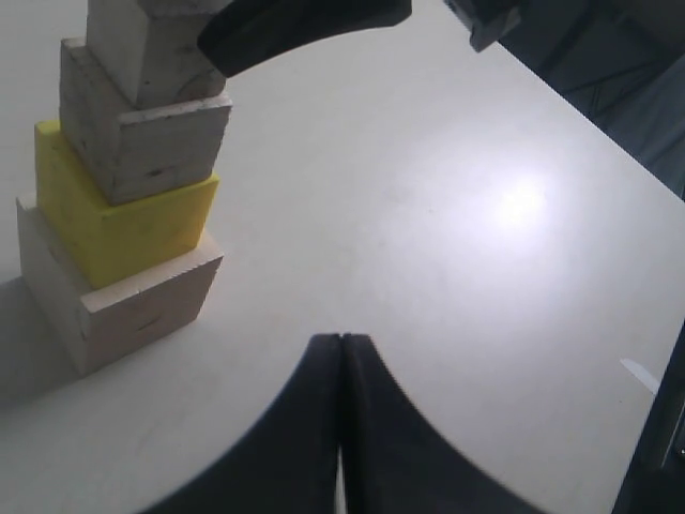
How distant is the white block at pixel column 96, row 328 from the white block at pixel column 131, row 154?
11.2 cm.
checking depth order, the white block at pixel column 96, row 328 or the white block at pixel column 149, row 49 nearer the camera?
The white block at pixel column 149, row 49.
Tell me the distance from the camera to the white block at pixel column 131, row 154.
20.8 cm.
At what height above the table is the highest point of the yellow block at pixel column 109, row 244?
14.2 cm.
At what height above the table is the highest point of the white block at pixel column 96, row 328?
8.3 cm.
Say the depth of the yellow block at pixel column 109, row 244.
24.3 cm.
